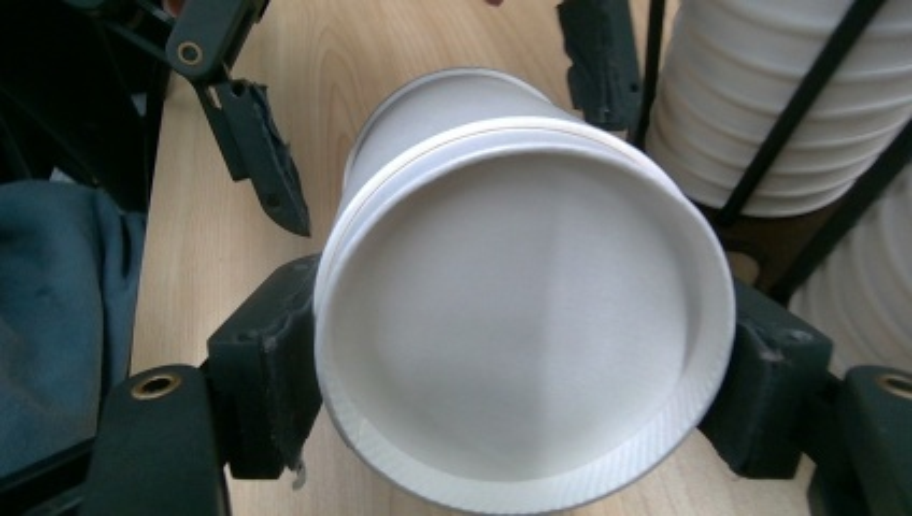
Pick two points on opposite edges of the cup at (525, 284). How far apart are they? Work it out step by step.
Real span ≈ 6.2 cm
Opposite edges: (403, 487), (614, 138)
Span in the image = √((614 - 403)² + (487 - 138)²) = 408 px
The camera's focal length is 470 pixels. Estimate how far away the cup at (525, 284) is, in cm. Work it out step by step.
Distance from the camera = focal length × real span / span in the image = 470 × 6.2 / 408 = 7.1 cm
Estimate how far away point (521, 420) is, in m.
0.08
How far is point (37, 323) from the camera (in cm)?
21.2
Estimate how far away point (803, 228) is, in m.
0.19
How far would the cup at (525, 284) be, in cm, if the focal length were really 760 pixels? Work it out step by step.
Distance from the camera = focal length × real span / span in the image = 760 × 6.2 / 408 = 11.5 cm
